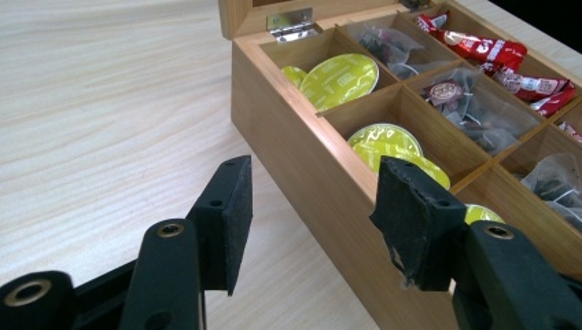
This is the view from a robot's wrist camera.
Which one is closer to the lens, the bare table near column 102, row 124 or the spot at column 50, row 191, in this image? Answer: spot at column 50, row 191
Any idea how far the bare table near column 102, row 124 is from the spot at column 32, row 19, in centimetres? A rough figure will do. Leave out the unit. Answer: 16
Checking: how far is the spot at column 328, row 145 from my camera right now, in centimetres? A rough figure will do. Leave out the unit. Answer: 15
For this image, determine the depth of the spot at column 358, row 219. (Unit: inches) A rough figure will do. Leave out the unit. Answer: 6
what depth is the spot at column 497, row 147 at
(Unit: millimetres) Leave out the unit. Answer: 168
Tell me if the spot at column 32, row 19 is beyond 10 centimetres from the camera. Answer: Yes.
